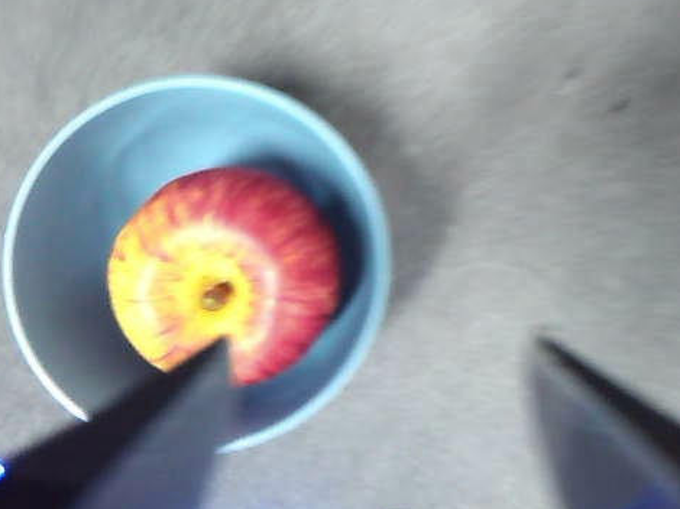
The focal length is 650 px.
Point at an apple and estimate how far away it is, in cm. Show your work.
Position in the image: (224, 274)
Opposite edges: (110, 253), (341, 292)
Apparent size = √((341 − 110)² + (292 − 253)²) = 234 px
Real size ≈ 7.4 cm
Depth = focal length × real size ÷ apparent size = 650 × 7.4 ÷ 234 = 20.6 cm
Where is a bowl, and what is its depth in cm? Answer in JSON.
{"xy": [65, 188], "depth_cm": 22.3}
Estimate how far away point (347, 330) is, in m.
0.23
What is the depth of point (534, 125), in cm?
27.3
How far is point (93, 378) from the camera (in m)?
0.22
